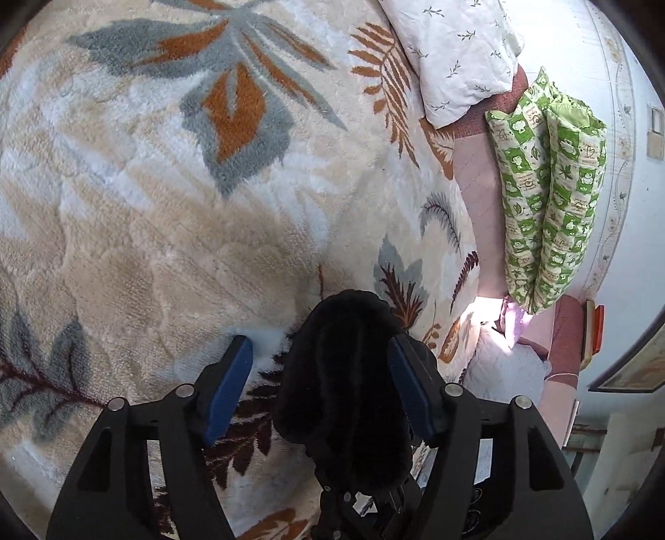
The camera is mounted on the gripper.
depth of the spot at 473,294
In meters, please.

Somewhere near 0.593 meters.

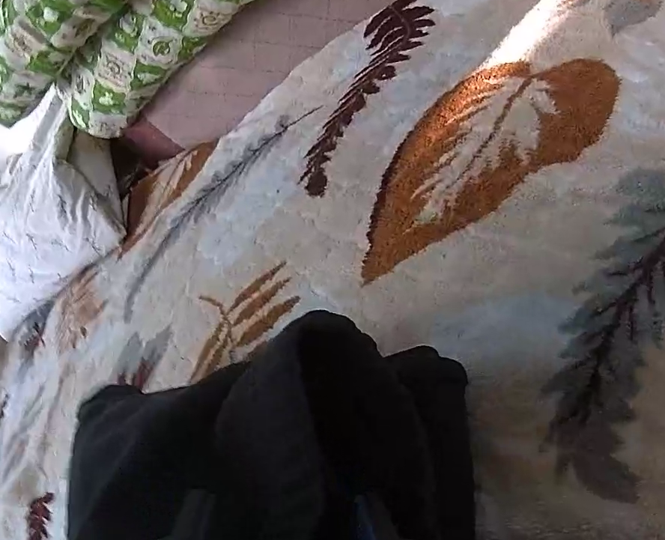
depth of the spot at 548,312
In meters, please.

Somewhere near 0.148 meters.

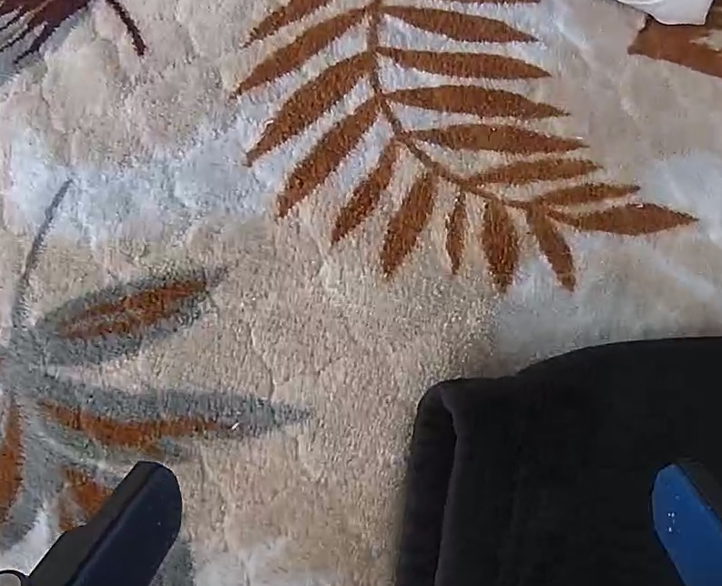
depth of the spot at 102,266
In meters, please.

Somewhere near 0.167 meters.

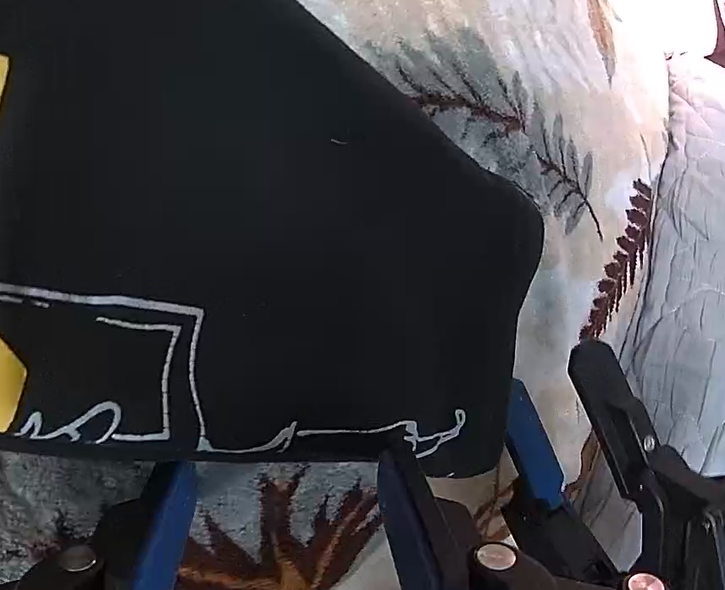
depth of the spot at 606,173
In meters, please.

Somewhere near 0.291 meters.

